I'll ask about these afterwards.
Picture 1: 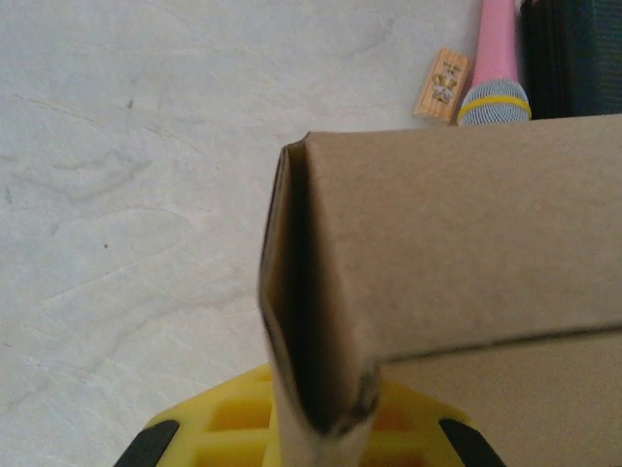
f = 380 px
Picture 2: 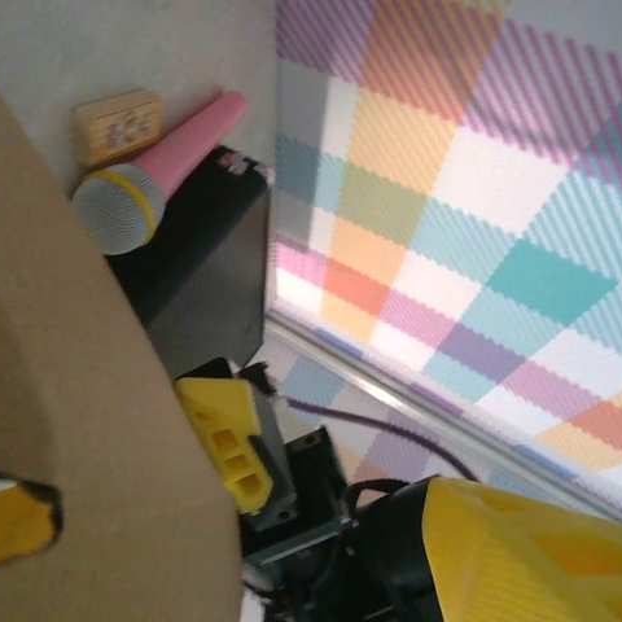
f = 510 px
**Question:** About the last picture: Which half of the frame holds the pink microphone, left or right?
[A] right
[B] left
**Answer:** B

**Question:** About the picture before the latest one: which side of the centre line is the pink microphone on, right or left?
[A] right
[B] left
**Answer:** A

